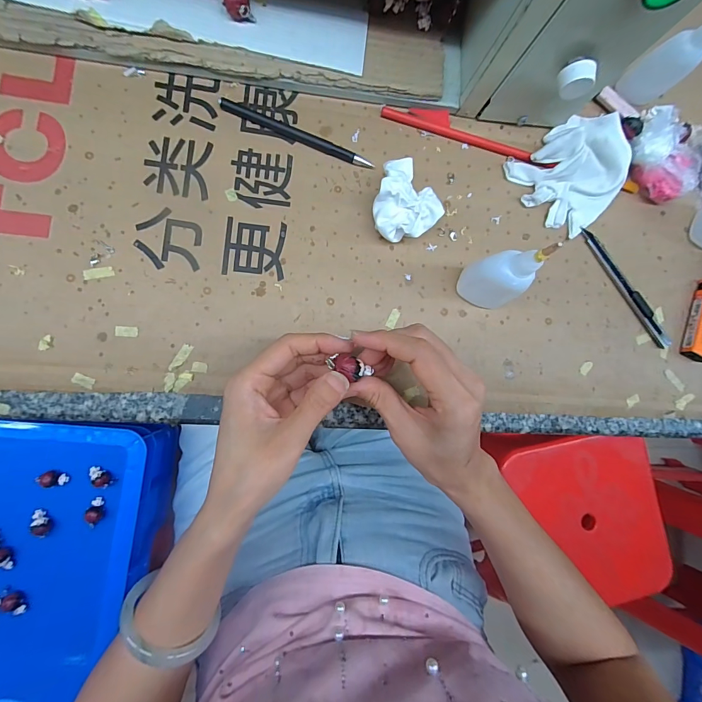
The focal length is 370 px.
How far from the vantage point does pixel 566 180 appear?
0.344 metres

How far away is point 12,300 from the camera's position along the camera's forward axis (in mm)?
263

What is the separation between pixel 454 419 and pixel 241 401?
12.7cm

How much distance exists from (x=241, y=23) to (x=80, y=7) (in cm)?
11.9

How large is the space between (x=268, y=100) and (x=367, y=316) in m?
0.207

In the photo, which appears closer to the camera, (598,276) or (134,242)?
(134,242)

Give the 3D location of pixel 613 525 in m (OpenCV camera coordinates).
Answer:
(0.446, 0.296, 0.653)

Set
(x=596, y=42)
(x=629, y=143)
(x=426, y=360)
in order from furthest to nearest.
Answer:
(x=629, y=143) > (x=596, y=42) > (x=426, y=360)

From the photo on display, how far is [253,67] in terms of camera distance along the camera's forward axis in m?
0.291

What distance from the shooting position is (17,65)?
27.2 cm

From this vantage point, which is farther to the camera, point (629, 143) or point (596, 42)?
point (629, 143)

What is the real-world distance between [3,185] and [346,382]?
0.302 m

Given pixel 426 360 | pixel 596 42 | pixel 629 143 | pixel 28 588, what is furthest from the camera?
pixel 28 588

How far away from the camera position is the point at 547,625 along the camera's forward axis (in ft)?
1.009

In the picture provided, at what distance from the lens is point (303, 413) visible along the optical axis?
22.5cm

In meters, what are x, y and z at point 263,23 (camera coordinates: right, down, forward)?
(-0.073, -0.273, 0.290)

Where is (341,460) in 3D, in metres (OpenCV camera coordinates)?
(-0.012, 0.129, 0.447)

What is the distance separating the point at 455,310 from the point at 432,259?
5.0cm

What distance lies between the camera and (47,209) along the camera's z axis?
0.272 meters

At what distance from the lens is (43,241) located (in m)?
0.270

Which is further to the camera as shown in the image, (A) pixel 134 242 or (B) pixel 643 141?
(B) pixel 643 141

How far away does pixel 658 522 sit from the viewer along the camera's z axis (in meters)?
0.667

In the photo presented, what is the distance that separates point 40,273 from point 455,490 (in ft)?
1.127
